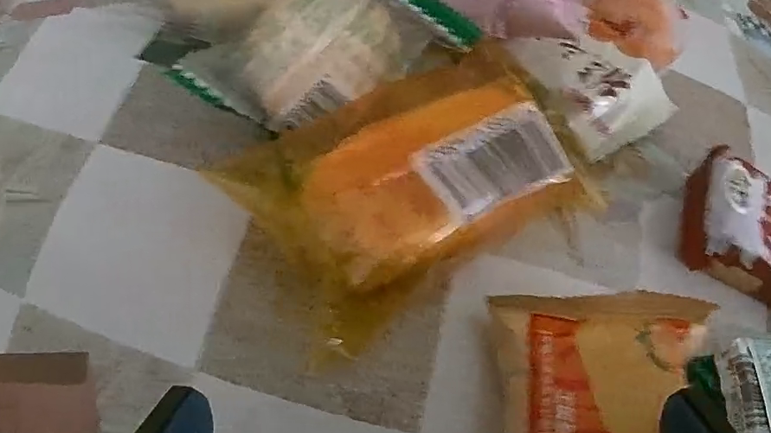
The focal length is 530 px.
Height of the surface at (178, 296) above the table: 0.0 cm.
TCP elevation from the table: 2.2 cm.
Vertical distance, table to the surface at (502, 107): 3.7 cm.
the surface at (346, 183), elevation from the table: 4.0 cm.
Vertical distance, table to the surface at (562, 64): 1.8 cm.
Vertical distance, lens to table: 15.3 cm.
